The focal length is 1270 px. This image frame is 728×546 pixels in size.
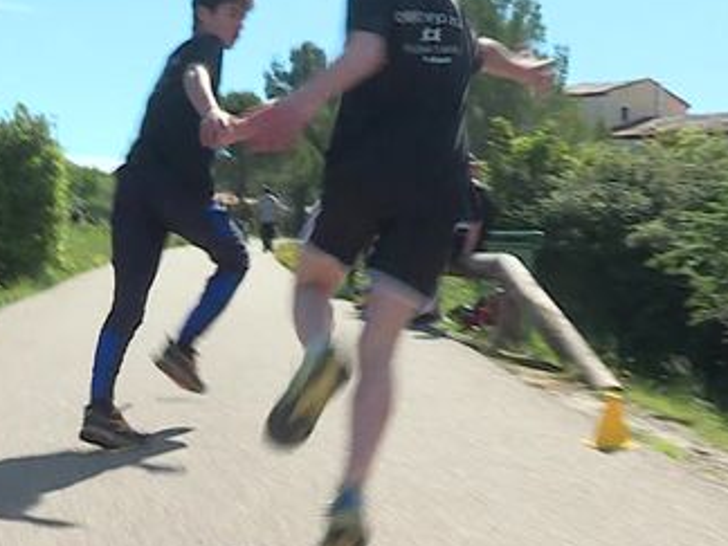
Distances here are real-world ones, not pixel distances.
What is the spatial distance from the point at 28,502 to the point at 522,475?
1.90 m

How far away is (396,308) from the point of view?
12.3 feet

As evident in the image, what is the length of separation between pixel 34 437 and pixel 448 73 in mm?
2901

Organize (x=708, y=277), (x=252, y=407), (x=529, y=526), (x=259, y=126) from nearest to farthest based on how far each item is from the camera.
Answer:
(x=259, y=126), (x=529, y=526), (x=252, y=407), (x=708, y=277)

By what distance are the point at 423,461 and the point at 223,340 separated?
453 centimetres

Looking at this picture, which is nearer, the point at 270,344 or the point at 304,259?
the point at 304,259

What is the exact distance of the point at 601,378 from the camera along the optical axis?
314 inches

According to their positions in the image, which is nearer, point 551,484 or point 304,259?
point 304,259

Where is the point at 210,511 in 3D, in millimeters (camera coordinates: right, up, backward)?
(-524, -813, -4390)

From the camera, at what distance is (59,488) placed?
15.4 feet

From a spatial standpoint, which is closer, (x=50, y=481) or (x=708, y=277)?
(x=50, y=481)

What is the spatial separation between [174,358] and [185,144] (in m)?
0.99

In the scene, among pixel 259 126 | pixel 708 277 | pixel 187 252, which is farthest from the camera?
pixel 187 252

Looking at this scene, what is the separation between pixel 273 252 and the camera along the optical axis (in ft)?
103

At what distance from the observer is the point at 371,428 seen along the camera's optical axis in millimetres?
3685

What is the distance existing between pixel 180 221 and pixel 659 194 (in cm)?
1109

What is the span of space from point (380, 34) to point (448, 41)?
251mm

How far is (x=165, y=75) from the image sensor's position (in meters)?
5.70

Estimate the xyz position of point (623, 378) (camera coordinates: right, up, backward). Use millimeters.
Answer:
(2118, -863, -10270)

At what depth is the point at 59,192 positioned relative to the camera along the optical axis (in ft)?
62.9

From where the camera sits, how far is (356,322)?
429 inches

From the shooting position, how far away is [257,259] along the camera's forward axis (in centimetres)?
2842

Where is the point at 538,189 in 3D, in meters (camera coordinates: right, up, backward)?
(3.01, 1.44, -21.79)
